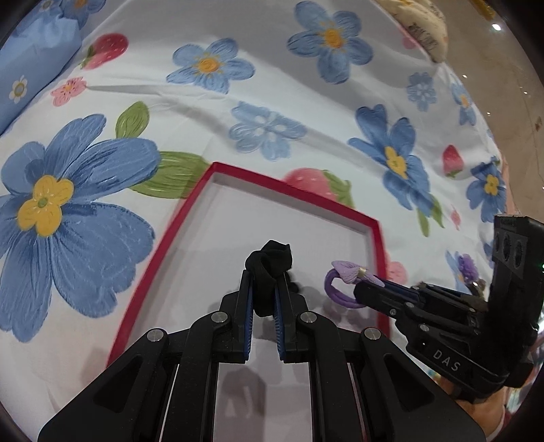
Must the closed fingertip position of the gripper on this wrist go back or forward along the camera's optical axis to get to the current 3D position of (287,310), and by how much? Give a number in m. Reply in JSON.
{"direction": "back", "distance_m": 0.047}

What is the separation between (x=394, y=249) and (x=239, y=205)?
0.221 metres

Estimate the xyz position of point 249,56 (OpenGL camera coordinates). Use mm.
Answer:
(-23, 293, -283)

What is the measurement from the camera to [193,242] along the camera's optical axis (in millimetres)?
181

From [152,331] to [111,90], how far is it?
0.354 meters

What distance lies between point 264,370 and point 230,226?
13.5 cm

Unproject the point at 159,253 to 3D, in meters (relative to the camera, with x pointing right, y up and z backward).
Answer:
(-0.080, -0.023, -0.149)

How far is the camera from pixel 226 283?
0.170m

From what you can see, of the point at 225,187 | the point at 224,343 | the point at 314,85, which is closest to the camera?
the point at 224,343

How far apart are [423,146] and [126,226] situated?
64.1 cm

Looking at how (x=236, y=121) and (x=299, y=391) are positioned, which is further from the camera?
(x=236, y=121)

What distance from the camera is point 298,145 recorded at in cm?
29.4

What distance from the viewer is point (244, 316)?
82mm

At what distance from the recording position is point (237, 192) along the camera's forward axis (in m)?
0.231

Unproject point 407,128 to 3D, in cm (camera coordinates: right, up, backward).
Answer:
(35.9, 23.4, -38.6)

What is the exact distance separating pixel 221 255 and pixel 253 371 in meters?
0.103

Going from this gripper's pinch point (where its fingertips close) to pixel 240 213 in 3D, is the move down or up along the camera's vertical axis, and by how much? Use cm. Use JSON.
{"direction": "up", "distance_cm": 4.6}

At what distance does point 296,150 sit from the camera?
0.292m

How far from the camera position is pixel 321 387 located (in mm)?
45

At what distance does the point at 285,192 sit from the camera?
23.5 centimetres

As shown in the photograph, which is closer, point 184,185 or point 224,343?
point 224,343

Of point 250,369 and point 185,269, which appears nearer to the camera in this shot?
point 250,369

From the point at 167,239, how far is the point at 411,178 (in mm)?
504

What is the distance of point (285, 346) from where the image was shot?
6.6cm

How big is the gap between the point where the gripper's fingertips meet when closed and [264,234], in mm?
84

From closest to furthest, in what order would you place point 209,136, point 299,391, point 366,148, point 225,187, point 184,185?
1. point 299,391
2. point 184,185
3. point 225,187
4. point 209,136
5. point 366,148

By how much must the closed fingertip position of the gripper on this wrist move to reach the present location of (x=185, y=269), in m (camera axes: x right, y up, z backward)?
(-0.064, -0.003, -0.034)
